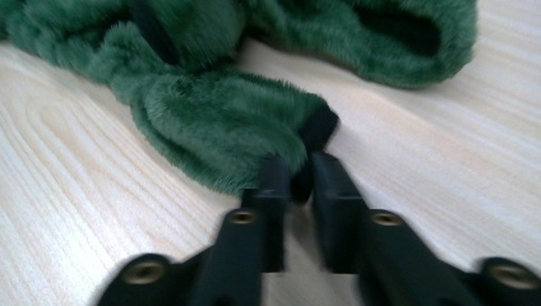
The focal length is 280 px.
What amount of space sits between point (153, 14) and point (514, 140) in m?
0.163

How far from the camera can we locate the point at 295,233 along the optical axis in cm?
10.3

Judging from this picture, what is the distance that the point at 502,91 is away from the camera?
14.0cm

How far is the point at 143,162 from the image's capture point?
13.5cm

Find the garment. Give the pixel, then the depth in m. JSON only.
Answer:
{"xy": [218, 124], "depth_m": 0.100}

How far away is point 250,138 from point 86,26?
0.131m

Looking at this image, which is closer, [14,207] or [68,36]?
[14,207]

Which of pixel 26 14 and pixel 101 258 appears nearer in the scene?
pixel 101 258

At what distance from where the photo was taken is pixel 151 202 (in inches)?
4.93

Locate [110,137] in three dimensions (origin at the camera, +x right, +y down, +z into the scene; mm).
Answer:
(-83, -8, 144)

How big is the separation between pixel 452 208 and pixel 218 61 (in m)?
0.130

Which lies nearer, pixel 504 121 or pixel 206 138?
pixel 206 138

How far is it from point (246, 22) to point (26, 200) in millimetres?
145

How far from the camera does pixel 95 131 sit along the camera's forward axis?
5.74 inches

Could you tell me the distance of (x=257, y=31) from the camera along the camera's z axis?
173 mm

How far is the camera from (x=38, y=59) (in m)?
0.176

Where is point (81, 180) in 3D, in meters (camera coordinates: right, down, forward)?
(-0.091, 0.013, 0.133)

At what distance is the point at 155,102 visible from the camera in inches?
4.45
